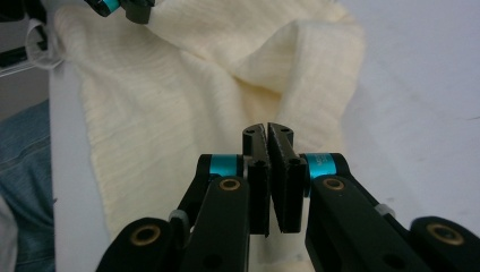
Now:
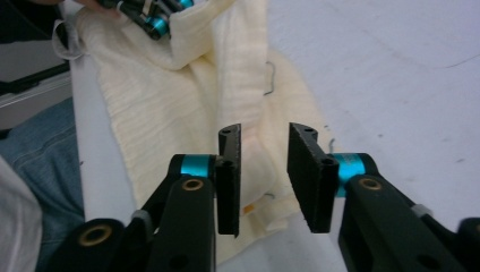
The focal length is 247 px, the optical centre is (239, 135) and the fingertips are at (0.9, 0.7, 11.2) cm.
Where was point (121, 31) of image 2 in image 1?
[106, 33]
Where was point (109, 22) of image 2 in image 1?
[92, 23]
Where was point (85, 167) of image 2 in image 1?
[58, 205]
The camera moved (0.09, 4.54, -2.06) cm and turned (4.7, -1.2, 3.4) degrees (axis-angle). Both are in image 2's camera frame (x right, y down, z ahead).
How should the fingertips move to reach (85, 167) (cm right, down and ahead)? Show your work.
Same point in image 1: (58, 205)
Lens distortion: small
Corrected for the turn = (58, 205) rotated by (-4.7, 1.2, -3.4) degrees = (66, 237)
Shift in y = 237 − 167 = 70 px
Pixels from centre = 237 − 135 = 102 px
Depth = (focal length × move down − pixels from centre × move ahead) ÷ shift = (247 × 4.54 − 102 × (-2.06)) ÷ 70 = (1121.38 − (-210.12)) ÷ 70 = 1331.5 ÷ 70 = 19.0 cm
Right of the camera ≈ -12.0 cm
Down from the camera ≈ 2.5 cm
Offset = (right, down, depth) − fingertips = (-12.0, 2.5, 19.0) − (0.9, 0.7, 11.2) = (-12.9, 1.8, 7.8) cm
Between the fingers? no
